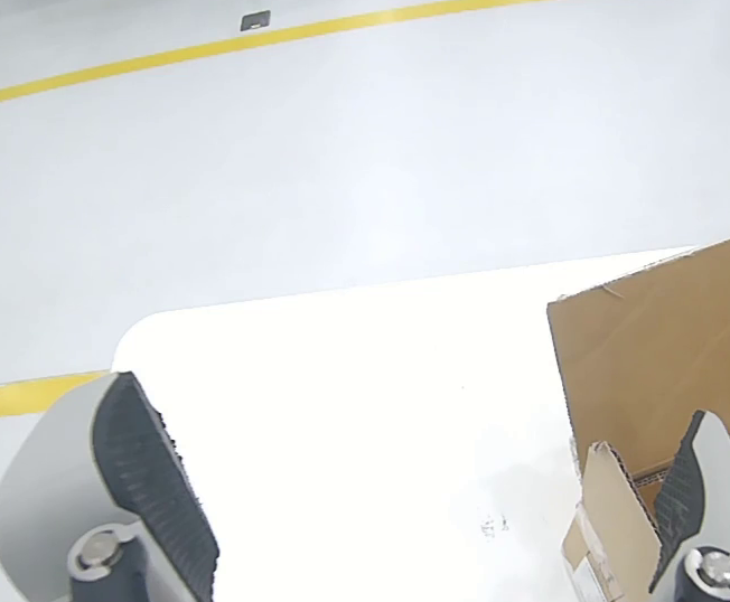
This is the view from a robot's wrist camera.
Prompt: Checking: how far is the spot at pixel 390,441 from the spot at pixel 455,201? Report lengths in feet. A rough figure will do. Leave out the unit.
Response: 4

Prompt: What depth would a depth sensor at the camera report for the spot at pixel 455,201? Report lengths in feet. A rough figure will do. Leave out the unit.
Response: 5

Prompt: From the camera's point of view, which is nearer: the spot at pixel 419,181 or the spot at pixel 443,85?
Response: spot at pixel 419,181

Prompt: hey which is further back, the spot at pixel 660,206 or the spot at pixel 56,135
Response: spot at pixel 56,135

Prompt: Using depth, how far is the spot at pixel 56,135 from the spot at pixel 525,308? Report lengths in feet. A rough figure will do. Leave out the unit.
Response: 7

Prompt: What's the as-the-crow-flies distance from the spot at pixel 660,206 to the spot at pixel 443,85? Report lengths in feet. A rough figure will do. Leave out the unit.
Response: 3

